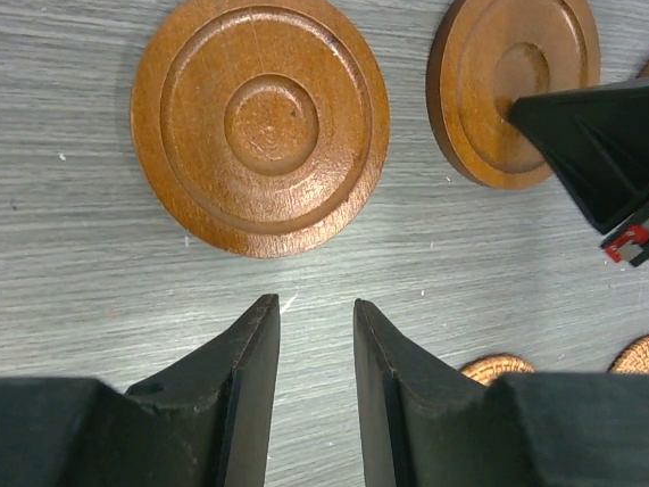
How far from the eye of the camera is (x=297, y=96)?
0.619 ft

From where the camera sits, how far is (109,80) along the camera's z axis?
0.16m

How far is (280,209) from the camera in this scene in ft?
0.63

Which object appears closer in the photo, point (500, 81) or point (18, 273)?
point (18, 273)

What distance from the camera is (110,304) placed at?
0.596 feet

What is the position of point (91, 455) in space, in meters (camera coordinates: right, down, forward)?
(-0.019, 0.017, 0.035)

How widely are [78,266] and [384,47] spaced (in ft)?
0.53

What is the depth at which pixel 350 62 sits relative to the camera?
0.624 feet

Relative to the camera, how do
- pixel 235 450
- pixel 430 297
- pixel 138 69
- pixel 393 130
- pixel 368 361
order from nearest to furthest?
1. pixel 235 450
2. pixel 368 361
3. pixel 138 69
4. pixel 393 130
5. pixel 430 297

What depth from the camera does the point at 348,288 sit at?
0.741 feet

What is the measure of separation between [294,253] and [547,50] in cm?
16.8

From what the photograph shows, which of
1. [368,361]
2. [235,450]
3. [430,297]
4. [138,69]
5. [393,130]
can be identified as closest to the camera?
[235,450]

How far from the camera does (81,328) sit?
0.18 metres

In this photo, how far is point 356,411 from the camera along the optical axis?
0.805 feet

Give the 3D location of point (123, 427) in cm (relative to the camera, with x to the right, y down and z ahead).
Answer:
(-1.9, 1.7, 4.0)

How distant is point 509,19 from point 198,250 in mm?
185

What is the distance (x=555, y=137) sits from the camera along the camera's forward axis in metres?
0.22

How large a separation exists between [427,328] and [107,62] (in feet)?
0.66

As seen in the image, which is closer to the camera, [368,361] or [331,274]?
[368,361]

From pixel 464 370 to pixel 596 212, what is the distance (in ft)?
0.39

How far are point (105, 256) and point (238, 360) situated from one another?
0.373ft

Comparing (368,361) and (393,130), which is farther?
(393,130)

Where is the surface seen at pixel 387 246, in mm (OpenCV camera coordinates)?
(32, 2, 229)
